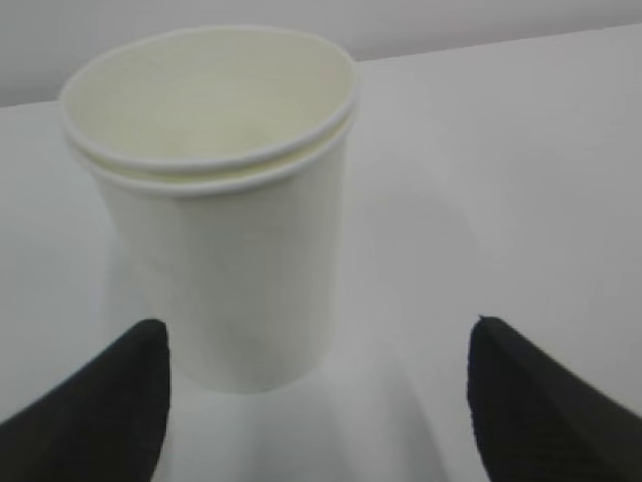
From the camera, how far is the spot at x=468, y=156? Tell me briefly.
Answer:
Looks like 26.0 cm.
How far is the cup at x=229, y=231 from where the picture was taken? Tell me briefly.
Answer:
11.9 cm or so.
Is the spot at x=637, y=223 less than 50 cm out from the lens?
Answer:
Yes
How do the spot at x=620, y=383 and the spot at x=476, y=7 compare, which is closer to the camera? Tell me briefly.
Answer:
The nearer one is the spot at x=620, y=383.
Please compare the spot at x=127, y=205 and the spot at x=553, y=148 and say which is nearer to the camera. Tell me briefly.
Answer:
The spot at x=127, y=205 is closer.
What is the direct line distance between the cup at x=229, y=231 and the spot at x=468, y=156? Tell me briefly.
Answer:
Roughly 16.9 cm in a straight line.
